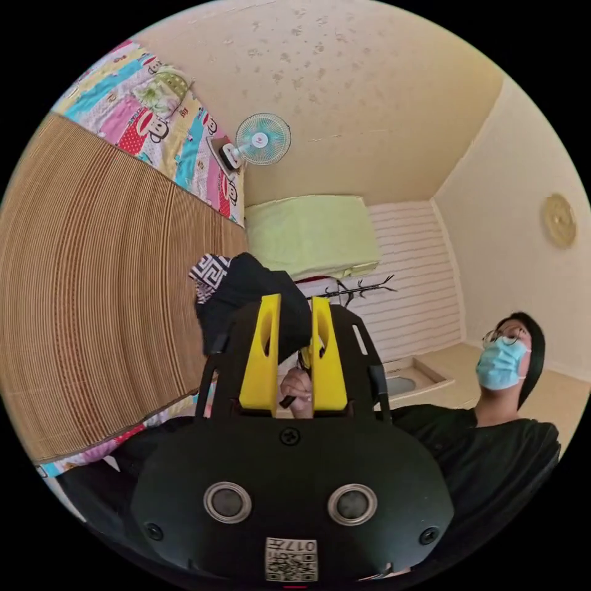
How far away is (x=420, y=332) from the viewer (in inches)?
83.24

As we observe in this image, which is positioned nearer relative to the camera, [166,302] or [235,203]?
[166,302]

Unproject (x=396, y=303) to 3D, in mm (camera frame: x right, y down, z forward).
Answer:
(1360, 22, 2219)

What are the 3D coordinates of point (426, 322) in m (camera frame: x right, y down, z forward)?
(1.835, 0.305, 2.089)

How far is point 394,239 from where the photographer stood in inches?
86.92

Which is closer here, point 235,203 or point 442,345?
point 235,203

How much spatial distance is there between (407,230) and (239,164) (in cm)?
235.4

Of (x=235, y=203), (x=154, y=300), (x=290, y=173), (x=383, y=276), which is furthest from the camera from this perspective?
(x=383, y=276)

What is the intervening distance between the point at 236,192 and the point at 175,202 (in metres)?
0.649

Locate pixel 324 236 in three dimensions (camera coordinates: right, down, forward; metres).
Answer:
(0.309, -0.789, 2.000)

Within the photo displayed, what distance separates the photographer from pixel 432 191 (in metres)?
1.837

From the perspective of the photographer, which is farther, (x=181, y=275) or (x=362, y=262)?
(x=362, y=262)

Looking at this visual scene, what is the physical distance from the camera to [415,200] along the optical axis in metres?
2.106

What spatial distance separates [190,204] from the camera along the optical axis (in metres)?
0.642

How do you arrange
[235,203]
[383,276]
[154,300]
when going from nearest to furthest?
[154,300], [235,203], [383,276]

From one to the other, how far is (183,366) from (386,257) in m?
2.537

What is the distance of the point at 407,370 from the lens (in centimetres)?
208.9

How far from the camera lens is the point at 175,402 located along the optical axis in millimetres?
425

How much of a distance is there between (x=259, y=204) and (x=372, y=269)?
1.708 metres

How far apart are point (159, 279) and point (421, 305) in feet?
9.063

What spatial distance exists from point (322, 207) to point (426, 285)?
181.5 centimetres

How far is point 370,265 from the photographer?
2.036 meters

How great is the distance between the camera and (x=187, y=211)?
0.623 m
